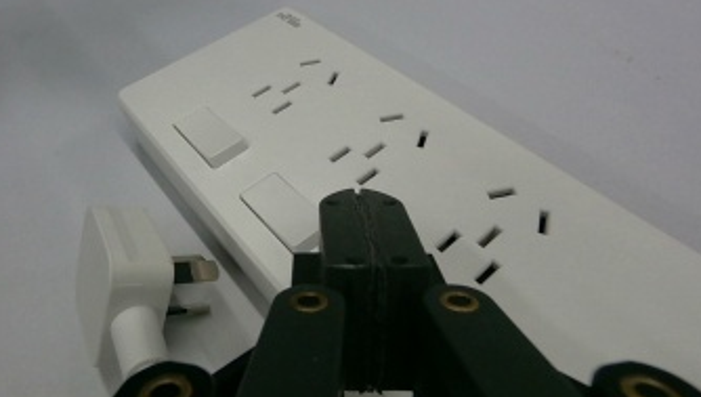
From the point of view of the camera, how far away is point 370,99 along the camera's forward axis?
0.523 ft

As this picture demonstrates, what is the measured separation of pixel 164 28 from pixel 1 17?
11.1cm

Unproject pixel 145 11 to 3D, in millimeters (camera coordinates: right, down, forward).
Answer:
(-117, -106, 251)

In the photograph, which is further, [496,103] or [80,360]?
[496,103]

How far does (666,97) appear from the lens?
0.19 metres

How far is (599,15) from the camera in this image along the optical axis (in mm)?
226

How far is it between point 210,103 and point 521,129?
11.9cm

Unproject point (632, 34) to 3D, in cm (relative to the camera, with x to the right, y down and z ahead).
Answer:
(12.8, -7.4, 21.5)

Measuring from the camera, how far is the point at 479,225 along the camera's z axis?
126 millimetres

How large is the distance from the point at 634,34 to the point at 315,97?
0.16 m

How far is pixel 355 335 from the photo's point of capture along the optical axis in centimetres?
7.8

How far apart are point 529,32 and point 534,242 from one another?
137 mm

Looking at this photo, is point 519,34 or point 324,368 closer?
point 324,368

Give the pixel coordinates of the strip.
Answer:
(206, 185)

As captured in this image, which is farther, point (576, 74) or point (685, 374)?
point (576, 74)

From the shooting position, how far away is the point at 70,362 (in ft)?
0.43

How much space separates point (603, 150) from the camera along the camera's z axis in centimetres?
17.3

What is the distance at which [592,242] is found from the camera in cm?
12.2
